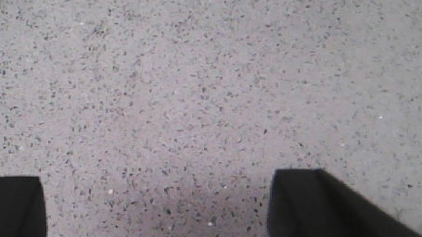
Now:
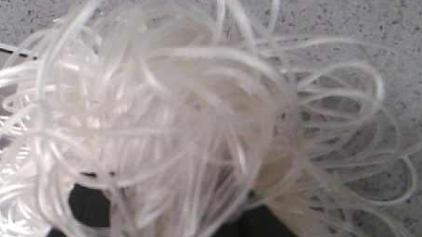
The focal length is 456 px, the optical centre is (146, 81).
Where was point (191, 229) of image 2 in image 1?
out of view
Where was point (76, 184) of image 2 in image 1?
out of view
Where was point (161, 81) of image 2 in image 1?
out of view
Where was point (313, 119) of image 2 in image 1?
out of view
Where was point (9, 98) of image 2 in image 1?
out of view
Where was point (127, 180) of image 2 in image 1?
out of view
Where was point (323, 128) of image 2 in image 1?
out of view
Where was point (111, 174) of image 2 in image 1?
out of view
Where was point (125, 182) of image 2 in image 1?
out of view
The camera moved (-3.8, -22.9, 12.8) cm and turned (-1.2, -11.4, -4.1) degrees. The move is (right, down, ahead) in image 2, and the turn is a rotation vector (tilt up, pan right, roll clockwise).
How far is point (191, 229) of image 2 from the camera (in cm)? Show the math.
Same point in image 1: out of view, so can't triangulate
Depth ≈ 9.0 cm
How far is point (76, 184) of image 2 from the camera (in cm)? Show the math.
Same point in image 1: out of view, so can't triangulate
Depth ≈ 10.3 cm
